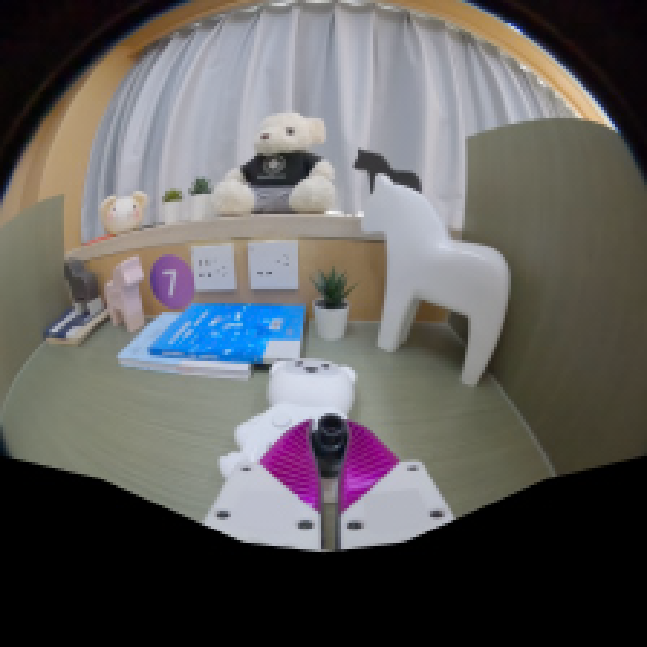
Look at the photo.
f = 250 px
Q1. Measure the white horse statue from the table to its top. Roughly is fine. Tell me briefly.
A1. I'd say 23 centimeters.

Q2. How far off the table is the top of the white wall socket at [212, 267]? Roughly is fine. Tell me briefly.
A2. Its top is 14 centimeters up.

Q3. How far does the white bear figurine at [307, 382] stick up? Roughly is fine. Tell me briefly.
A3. Its top is 6 centimeters up.

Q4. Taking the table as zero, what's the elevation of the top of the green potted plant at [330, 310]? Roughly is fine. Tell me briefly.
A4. It reaches 10 centimeters.

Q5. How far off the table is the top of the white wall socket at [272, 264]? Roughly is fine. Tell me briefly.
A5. Its top is 14 centimeters up.

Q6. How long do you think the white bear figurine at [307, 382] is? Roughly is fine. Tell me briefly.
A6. It's about 8 centimeters long.

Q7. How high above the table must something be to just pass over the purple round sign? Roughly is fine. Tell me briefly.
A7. Its top is 12 centimeters up.

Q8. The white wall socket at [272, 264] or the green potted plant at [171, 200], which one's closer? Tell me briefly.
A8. Looks like the white wall socket.

